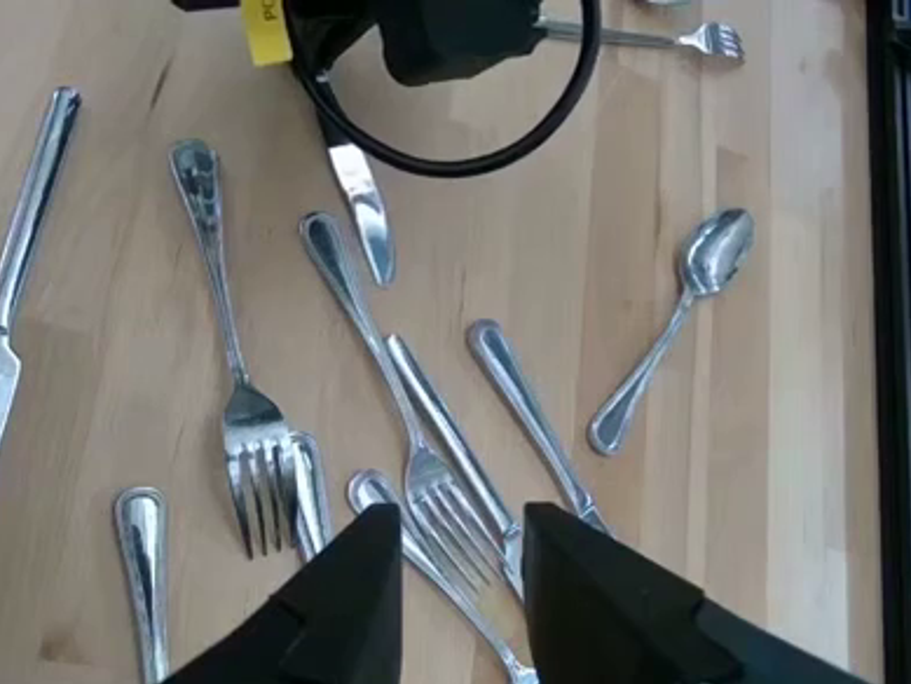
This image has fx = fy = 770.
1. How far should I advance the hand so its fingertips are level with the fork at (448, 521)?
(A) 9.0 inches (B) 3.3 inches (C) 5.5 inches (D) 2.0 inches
A
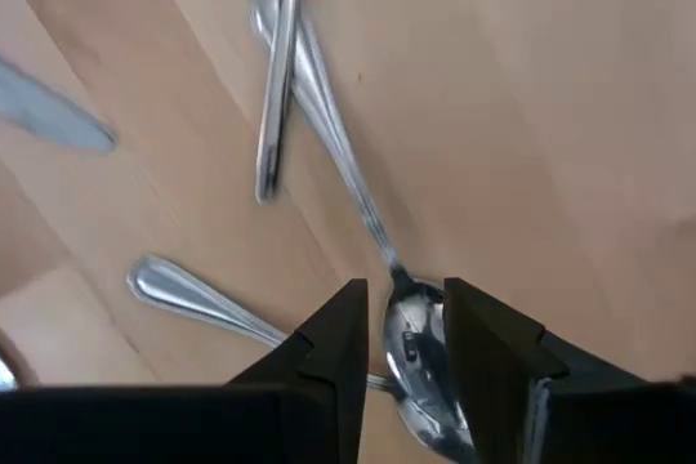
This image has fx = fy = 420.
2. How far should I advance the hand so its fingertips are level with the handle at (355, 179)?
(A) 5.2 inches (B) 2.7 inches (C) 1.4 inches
B
